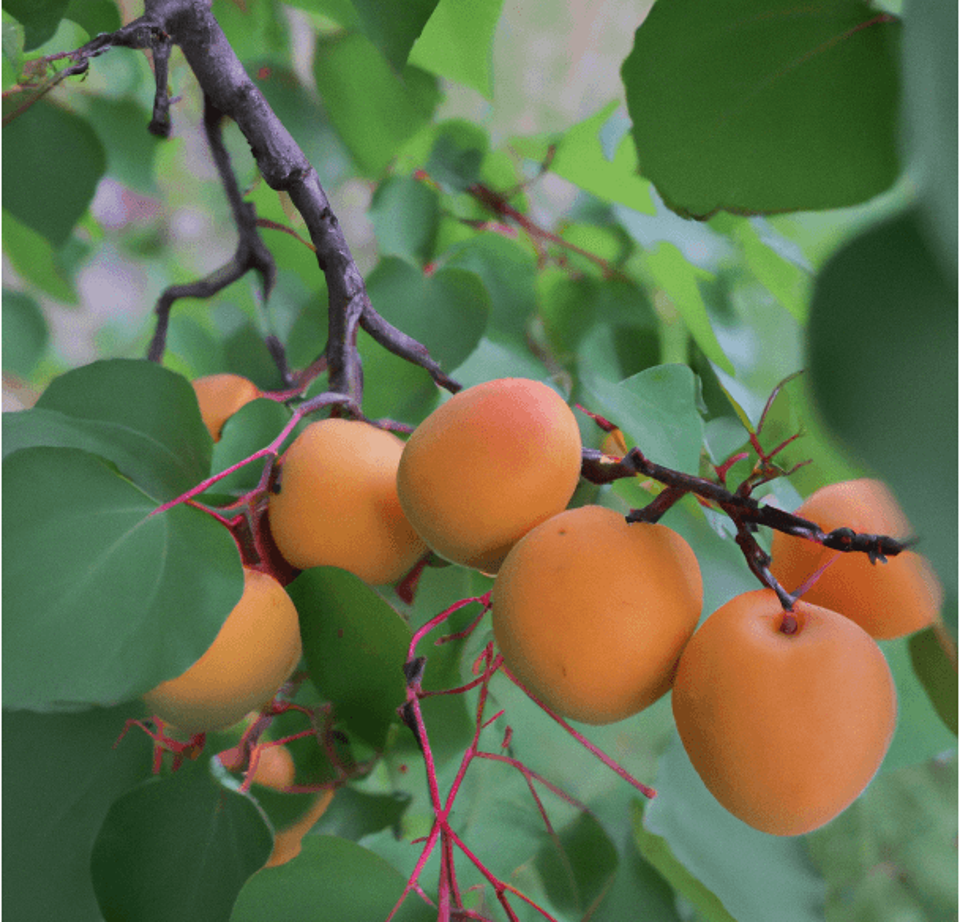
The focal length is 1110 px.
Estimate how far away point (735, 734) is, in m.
0.237
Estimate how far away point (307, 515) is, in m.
0.313
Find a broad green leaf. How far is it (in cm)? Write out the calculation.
Location: (894, 373)
Opposite edges: (866, 234), (954, 635)
Apparent size = sqrt((954 - 866)**2 + (635 - 234)**2) = 411 px
Physical size ~ 5.4 cm
Distance = focal length * physical size / apparent size = 1110 * 5.4 / 411 = 14.6 cm
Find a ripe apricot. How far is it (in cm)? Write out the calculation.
Location: (783, 709)
Opposite edges: (742, 595), (821, 823)
Apparent size = sqrt((821 - 742)**2 + (823 - 595)**2) = 241 px
Physical size ~ 5.1 cm
Distance = focal length * physical size / apparent size = 1110 * 5.1 / 241 = 23.5 cm
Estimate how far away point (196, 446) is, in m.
0.324
